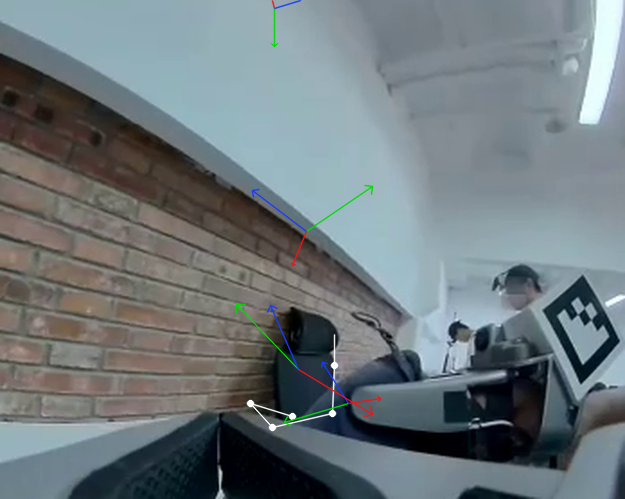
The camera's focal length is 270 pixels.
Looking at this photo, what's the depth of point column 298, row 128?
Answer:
Approx. 862 mm
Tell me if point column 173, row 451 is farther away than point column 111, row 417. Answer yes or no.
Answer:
No
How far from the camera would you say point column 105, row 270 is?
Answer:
Approx. 453 mm
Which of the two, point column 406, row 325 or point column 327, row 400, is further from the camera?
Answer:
Point column 406, row 325
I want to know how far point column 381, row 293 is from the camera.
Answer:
Approx. 1965 mm
